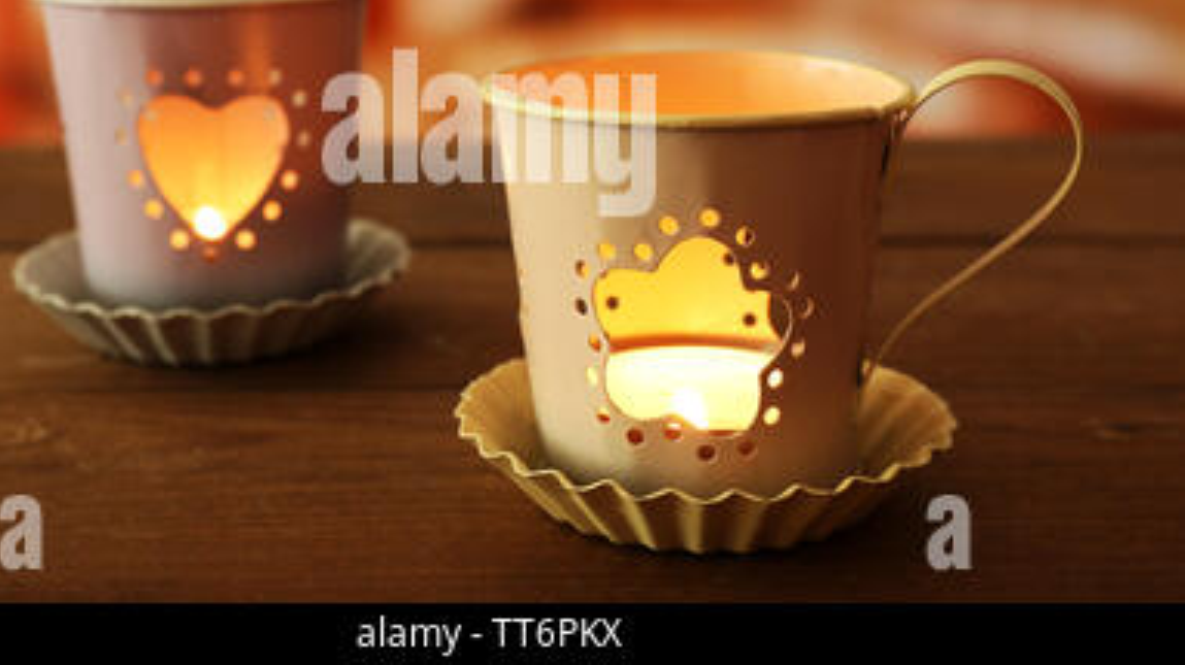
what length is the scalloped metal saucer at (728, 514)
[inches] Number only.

3.1

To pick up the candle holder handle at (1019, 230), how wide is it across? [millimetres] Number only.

28

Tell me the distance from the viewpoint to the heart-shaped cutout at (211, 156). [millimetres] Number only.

470

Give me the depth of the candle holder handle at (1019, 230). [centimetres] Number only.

38.8

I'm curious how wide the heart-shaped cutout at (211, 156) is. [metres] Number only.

0.028

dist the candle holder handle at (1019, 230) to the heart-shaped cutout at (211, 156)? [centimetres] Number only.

16.5

